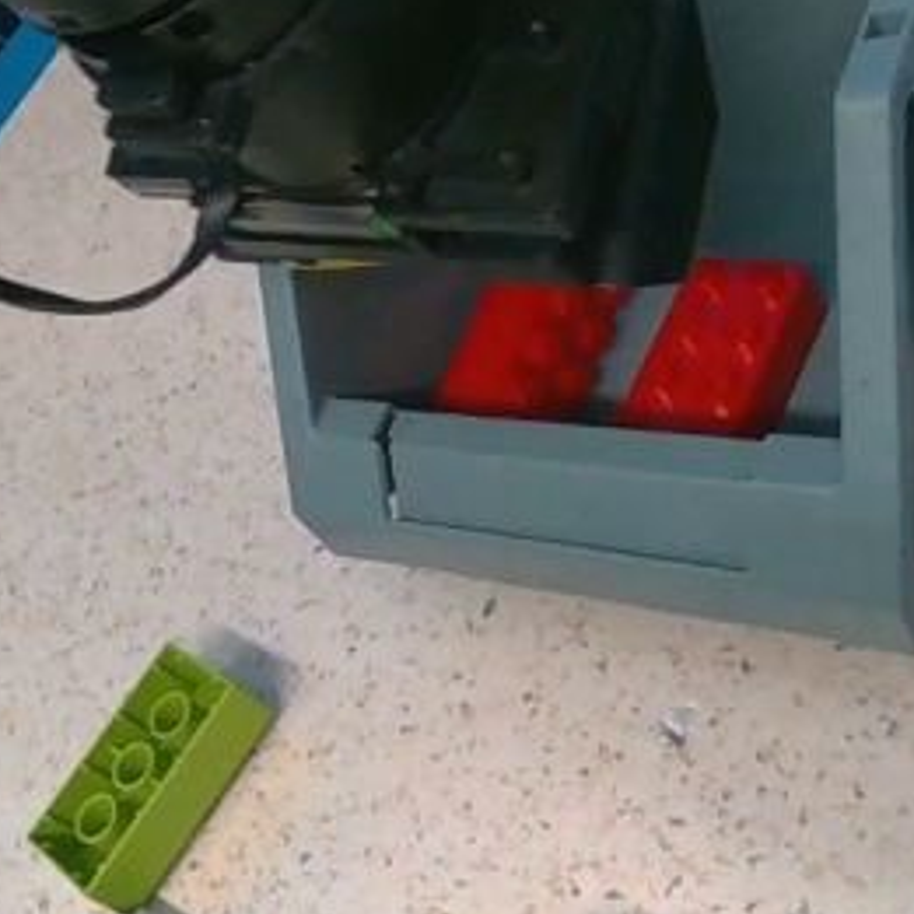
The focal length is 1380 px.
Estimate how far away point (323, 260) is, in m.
0.263
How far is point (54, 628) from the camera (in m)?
0.437
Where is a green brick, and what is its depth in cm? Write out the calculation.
Position in the image: (187, 726)
Edges: (78, 883), (223, 677)
Apparent size = √((223 − 78)² + (883 − 677)²) = 252 px
Physical size ≈ 6.3 cm
Depth = focal length × physical size / apparent size = 1380 × 6.3 / 252 = 34.5 cm
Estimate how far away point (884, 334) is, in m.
0.236
